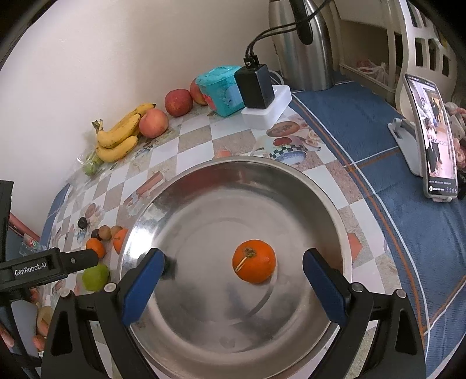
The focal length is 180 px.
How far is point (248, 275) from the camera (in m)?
0.131
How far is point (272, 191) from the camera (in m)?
0.186
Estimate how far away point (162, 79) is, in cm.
38.5
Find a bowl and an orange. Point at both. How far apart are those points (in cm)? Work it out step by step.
Bowl: pixel (206, 324), depth ≈ 14.2 cm
Orange: pixel (253, 262), depth ≈ 13.1 cm
Gap in the image plane ≈ 8.3 cm
Depth gap = 14.2 - 13.1 = 1.1 cm
Distance = sqrt(gap in the image plane^2 + depth gap^2) = sqrt(8.3^2 + 1.1^2) = 8.4 cm
